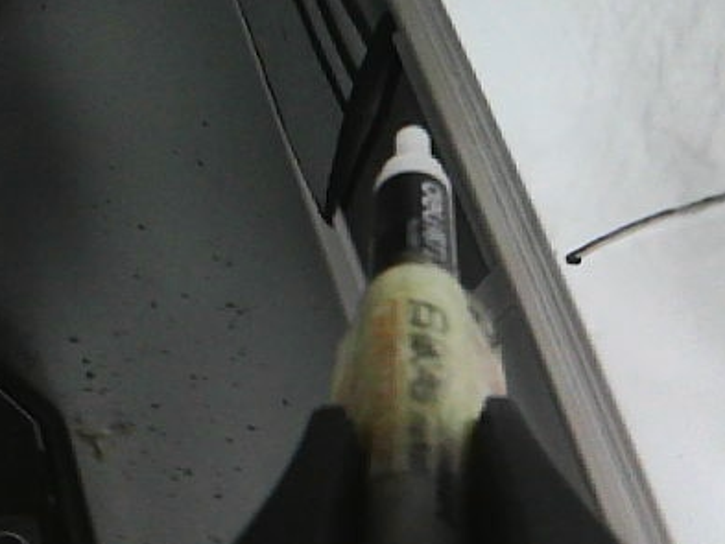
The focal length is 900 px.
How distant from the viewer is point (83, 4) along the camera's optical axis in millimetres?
1256

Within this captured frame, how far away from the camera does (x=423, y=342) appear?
0.125 m

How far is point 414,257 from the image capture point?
0.464 feet

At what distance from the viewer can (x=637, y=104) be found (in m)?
0.287

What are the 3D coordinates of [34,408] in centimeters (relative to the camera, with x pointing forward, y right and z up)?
(99.6, -34.8, -14.4)

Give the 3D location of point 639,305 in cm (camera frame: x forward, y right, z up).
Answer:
(28.8, 8.9, -1.1)

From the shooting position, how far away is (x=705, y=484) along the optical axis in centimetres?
27.6

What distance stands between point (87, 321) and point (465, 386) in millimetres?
1050

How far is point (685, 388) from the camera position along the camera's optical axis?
0.915 ft

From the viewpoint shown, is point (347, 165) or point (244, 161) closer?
point (347, 165)

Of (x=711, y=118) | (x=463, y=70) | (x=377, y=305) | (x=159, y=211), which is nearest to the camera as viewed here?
(x=377, y=305)

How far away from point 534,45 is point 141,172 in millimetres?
940

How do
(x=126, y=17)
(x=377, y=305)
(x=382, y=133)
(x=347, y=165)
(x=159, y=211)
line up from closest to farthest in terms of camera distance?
(x=377, y=305)
(x=382, y=133)
(x=347, y=165)
(x=159, y=211)
(x=126, y=17)

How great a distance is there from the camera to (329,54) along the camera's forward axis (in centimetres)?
56.0

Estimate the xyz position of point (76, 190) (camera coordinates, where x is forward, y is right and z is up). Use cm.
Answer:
(116.9, -36.2, 10.4)

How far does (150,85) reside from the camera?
4.017 feet

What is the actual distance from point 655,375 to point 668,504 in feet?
0.131

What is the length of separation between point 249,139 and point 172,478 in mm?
445

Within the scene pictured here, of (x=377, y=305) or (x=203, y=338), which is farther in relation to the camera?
(x=203, y=338)

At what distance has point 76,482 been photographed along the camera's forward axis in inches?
40.63

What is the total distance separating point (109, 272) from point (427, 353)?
3.485 feet

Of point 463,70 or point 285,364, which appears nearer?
point 463,70

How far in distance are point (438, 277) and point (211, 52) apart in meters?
1.171
